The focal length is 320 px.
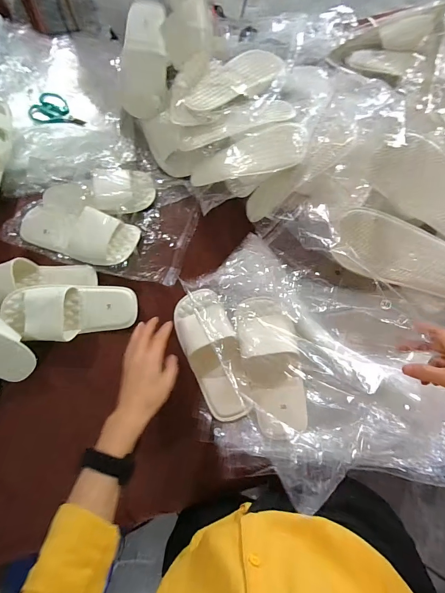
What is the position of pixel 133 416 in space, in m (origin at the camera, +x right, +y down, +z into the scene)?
(-0.115, 0.154, 0.402)

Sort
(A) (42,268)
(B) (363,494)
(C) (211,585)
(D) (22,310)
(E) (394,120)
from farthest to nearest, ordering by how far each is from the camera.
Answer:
(A) (42,268) → (D) (22,310) → (E) (394,120) → (B) (363,494) → (C) (211,585)

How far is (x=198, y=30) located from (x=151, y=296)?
509 mm

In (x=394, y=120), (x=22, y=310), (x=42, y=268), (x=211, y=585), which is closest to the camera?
(x=211, y=585)

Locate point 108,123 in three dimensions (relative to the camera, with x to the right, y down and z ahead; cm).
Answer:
(-24.7, -37.2, 68.2)

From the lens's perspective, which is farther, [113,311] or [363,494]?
[113,311]

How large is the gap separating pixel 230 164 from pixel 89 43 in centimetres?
54.1

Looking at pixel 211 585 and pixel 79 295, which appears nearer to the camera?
pixel 211 585

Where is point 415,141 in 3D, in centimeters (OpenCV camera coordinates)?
(29.3, -23.7, 49.7)

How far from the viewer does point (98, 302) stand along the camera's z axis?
1.869ft

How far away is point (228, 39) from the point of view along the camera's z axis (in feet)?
2.436

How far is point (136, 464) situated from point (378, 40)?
3.029ft

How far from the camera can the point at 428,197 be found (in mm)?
513

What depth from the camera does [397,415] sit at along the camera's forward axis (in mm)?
495

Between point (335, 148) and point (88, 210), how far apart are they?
457 mm

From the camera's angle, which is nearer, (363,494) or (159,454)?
(363,494)

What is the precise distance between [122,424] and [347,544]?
29.7 centimetres

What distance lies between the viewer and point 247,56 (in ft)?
2.259

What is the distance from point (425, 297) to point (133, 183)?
1.885 ft

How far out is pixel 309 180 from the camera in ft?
1.785

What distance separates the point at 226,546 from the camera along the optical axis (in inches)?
12.51

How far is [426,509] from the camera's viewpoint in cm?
122.5

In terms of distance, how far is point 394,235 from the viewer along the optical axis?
0.500 m
